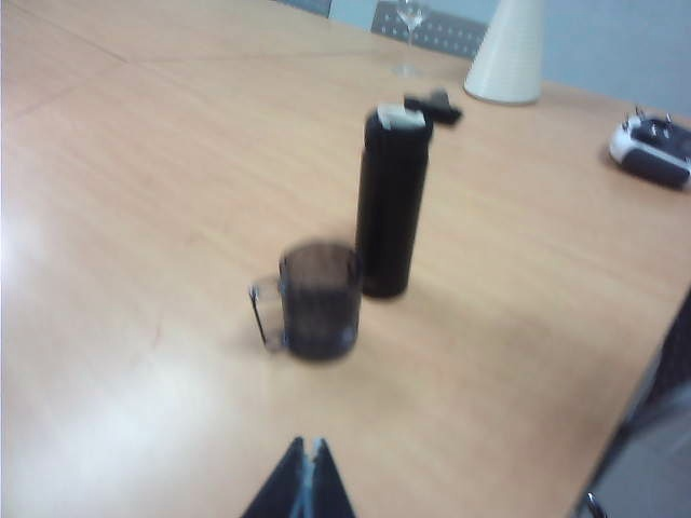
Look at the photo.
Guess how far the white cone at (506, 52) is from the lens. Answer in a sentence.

The white cone at (506, 52) sits about 39.5 inches away.

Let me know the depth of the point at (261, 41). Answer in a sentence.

It's about 51.7 inches away.

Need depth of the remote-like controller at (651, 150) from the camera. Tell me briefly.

Close to 30.8 inches.

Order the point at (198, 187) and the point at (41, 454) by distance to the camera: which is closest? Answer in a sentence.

Pretty sure it's the point at (41, 454).

